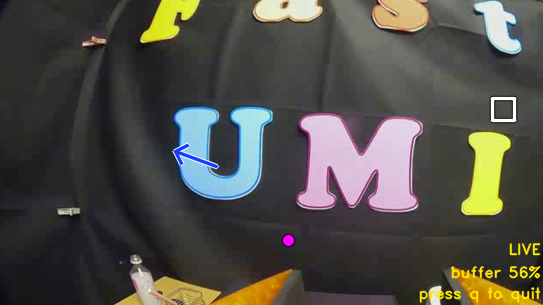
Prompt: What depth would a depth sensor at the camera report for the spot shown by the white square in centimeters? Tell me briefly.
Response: Maybe 67.2 cm.

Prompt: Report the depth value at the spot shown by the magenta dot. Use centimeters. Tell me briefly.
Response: Somewhere near 81.9 cm.

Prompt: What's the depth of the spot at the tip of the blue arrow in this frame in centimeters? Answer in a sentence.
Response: The depth is 93.7 cm.

